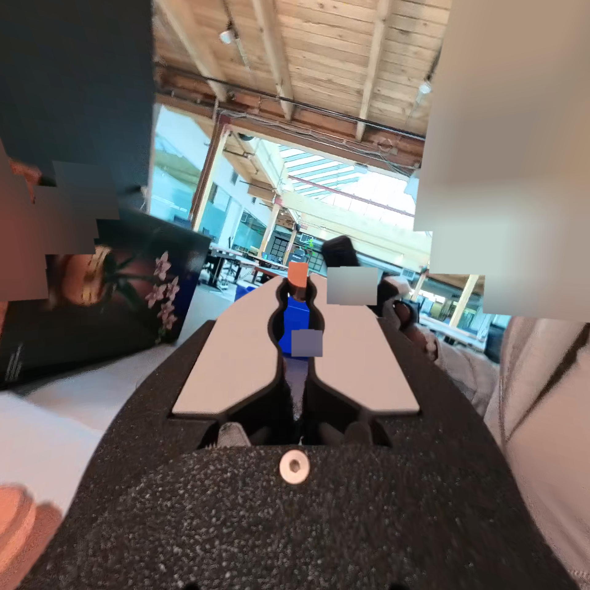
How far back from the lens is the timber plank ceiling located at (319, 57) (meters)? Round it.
Around 3.10 m.
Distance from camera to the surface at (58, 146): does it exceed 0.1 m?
yes
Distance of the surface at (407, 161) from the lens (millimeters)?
Roughly 3826 mm.
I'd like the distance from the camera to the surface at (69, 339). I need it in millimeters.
Depth: 250 mm.
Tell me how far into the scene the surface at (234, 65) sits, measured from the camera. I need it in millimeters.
3714 mm.
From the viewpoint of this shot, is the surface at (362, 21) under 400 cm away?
yes
